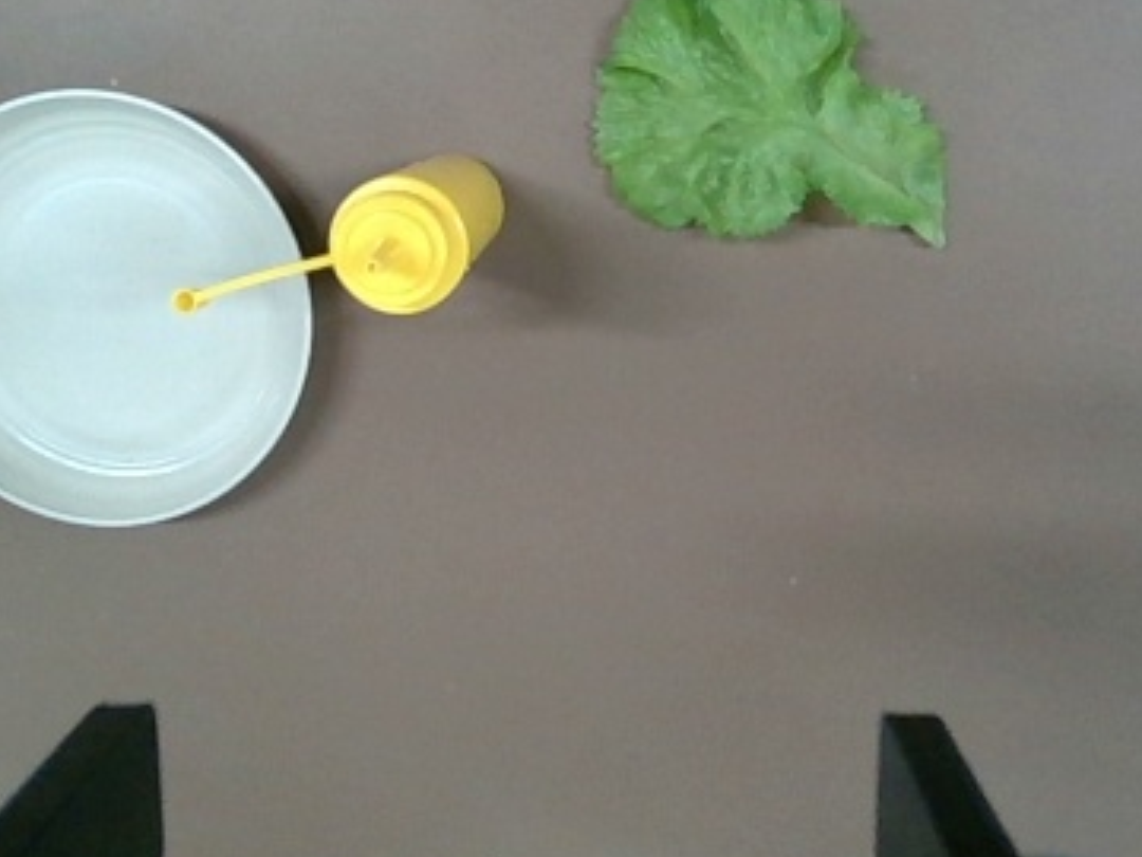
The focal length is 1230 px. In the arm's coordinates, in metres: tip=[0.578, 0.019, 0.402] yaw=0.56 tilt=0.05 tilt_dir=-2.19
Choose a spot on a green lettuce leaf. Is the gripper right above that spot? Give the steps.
Green lettuce leaf: pixel (740, 112)
Spot straight below the gripper: (616, 307)
Error right in the picture ≈ 0.055 m
Error up in the picture ≈ 0.087 m
Picture right, in the arm's axes = (cos(yaw), sin(yaw)) = (cos(0.56), sin(0.56)) = (0.847, 0.531)
Picture up, in the arm's axes = (-sin(yaw), cos(yaw)) = (-0.531, 0.847)
Move = error right × picture right + error up × picture up = 0.055 × (0.847, 0.531) + 0.087 × (-0.531, 0.847) = (0.000, 0.103) m
New position = tip + move = (0.578, 0.019) + (0.000, 0.103) = (0.578, 0.122) m
Distance to move = √(0.000² + 0.103²) = 0.103 m
Lined up (within 0.02 m)? 0.103 ≥ 0.02, so no
